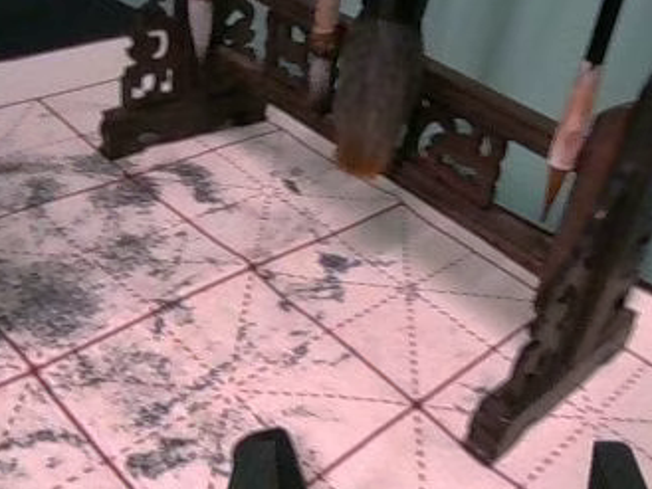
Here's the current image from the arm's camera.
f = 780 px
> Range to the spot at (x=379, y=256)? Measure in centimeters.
37.9
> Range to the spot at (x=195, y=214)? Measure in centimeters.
39.2
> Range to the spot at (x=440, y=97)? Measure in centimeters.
30.4
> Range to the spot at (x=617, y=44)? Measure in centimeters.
36.4
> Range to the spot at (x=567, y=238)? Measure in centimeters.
26.5
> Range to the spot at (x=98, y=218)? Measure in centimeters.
38.1
